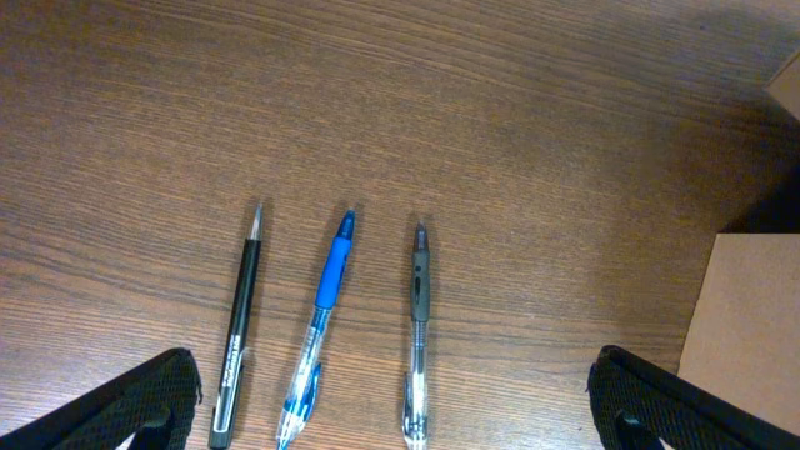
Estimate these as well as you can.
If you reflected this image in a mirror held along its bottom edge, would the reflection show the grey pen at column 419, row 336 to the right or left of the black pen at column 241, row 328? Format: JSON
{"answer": "right"}
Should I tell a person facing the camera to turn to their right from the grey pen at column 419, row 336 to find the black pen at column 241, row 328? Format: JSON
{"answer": "yes"}
